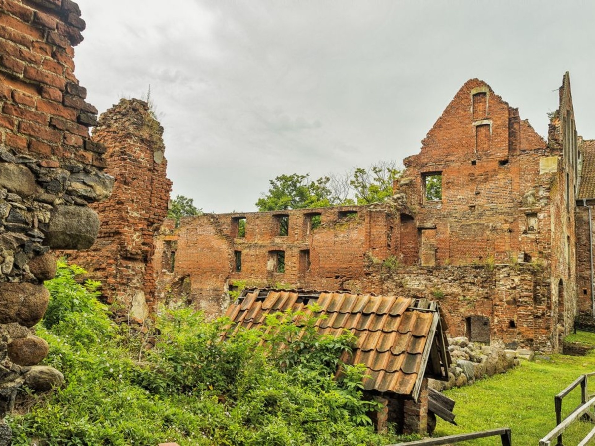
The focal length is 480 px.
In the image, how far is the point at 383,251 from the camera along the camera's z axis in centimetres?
2367

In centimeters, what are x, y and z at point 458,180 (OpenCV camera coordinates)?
(839, -220, 2478)

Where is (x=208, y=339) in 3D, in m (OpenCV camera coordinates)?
(-1.06, 1.38, 5.66)

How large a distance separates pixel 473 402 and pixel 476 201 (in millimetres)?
15706

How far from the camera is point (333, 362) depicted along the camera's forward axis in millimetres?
6066

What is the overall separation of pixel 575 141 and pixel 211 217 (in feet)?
75.1

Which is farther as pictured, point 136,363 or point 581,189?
point 581,189

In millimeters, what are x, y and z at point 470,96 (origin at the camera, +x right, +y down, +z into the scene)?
(9094, -6667, 25078)

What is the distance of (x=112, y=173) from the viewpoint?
9.55 metres

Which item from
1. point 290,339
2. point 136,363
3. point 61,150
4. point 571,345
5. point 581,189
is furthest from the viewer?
point 581,189

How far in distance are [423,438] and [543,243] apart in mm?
16267

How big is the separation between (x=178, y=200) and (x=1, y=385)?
47201mm

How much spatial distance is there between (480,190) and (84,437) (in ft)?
77.1

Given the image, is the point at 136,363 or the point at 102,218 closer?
the point at 136,363

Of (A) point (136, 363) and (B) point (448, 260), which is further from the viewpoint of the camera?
(B) point (448, 260)

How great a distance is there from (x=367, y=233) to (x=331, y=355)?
1833cm

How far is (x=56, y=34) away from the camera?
359 centimetres

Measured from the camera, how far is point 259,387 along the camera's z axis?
5.19 metres

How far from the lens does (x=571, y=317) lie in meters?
23.7

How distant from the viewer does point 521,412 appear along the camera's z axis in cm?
951

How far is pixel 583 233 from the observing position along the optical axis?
27.8 meters

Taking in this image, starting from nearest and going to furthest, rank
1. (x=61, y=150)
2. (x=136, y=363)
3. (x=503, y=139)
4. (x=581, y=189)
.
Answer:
(x=61, y=150) < (x=136, y=363) < (x=503, y=139) < (x=581, y=189)

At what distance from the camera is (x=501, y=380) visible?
12.8 m
